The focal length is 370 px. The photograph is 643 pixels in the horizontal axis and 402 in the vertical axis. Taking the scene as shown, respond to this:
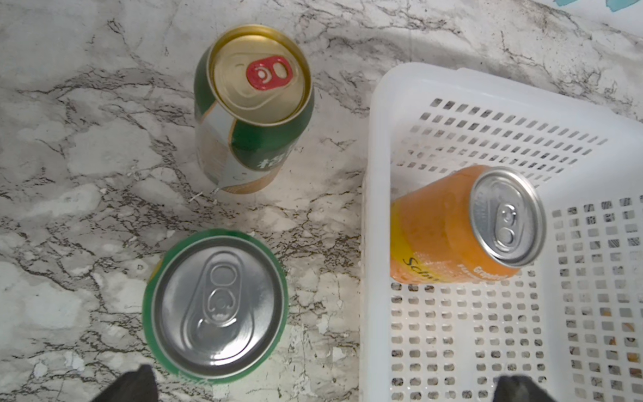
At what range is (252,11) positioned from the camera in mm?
317

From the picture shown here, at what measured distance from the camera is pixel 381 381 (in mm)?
179

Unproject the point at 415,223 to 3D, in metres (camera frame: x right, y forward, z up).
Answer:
(0.061, 0.236, -0.013)

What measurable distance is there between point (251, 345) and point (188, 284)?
0.118 feet

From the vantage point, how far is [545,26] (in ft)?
1.432

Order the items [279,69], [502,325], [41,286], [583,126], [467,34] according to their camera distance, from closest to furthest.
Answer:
[279,69], [41,286], [583,126], [502,325], [467,34]

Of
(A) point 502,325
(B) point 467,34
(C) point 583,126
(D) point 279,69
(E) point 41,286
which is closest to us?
(D) point 279,69

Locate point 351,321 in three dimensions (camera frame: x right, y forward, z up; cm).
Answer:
(2.4, 28.9, -8.7)

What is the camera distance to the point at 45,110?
25.2 centimetres

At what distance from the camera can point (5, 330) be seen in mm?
222

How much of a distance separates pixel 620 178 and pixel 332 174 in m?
0.235

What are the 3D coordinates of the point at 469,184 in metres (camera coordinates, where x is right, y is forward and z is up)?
(0.083, 0.203, 0.009)

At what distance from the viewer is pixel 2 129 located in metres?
0.242

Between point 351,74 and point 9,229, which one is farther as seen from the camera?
point 351,74

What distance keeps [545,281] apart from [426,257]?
0.189m

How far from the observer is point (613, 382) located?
29.7cm

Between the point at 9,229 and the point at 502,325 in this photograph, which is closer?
the point at 9,229

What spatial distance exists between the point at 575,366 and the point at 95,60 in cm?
45.6

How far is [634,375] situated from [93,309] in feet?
1.284

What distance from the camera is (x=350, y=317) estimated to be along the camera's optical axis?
289 millimetres

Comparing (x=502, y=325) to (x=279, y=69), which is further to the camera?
(x=502, y=325)

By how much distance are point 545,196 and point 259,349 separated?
31.1 cm

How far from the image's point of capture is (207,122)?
0.186 metres
